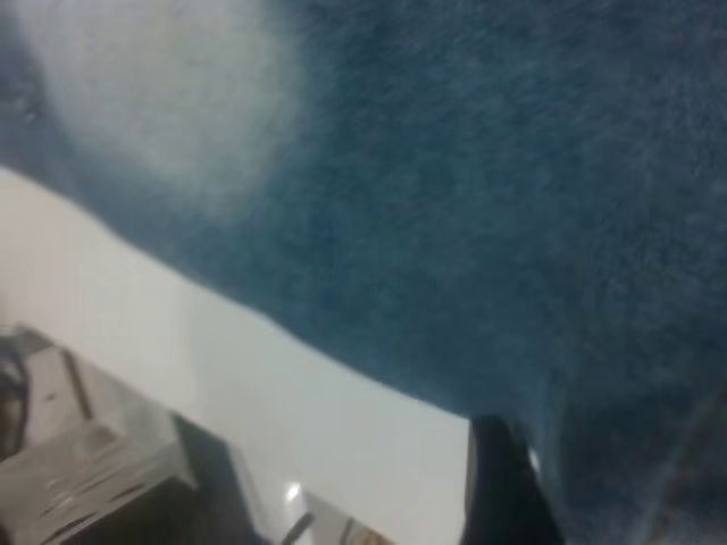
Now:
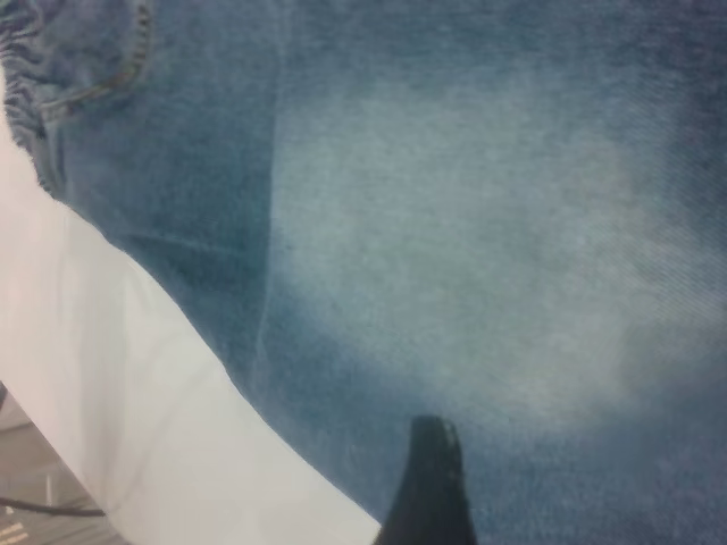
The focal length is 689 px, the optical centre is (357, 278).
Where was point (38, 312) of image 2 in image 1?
out of view
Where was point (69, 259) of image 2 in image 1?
out of view
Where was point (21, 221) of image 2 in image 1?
out of view
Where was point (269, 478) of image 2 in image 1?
out of view
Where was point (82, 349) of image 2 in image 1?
out of view
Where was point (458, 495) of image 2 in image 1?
on the gripper
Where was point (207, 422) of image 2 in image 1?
out of view
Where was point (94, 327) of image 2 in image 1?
out of view
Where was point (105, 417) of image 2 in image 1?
out of view
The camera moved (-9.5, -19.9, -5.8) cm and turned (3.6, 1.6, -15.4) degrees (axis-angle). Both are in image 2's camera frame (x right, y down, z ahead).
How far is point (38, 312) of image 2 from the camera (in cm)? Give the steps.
Same point in image 1: out of view, so can't triangulate
Depth ≈ 56.3 cm
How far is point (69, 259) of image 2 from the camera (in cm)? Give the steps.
Same point in image 1: out of view, so can't triangulate
Depth ≈ 49.7 cm
